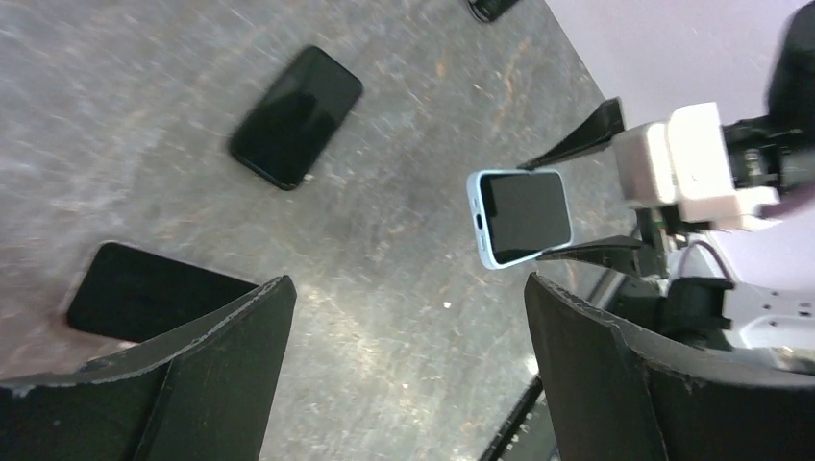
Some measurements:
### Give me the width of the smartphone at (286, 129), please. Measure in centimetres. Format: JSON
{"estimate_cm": 7.1}

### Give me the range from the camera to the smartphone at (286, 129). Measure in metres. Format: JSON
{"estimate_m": 0.402}

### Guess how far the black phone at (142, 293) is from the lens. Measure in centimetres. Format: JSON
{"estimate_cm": 32.6}

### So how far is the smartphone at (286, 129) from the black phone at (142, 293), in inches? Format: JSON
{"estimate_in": 7.5}

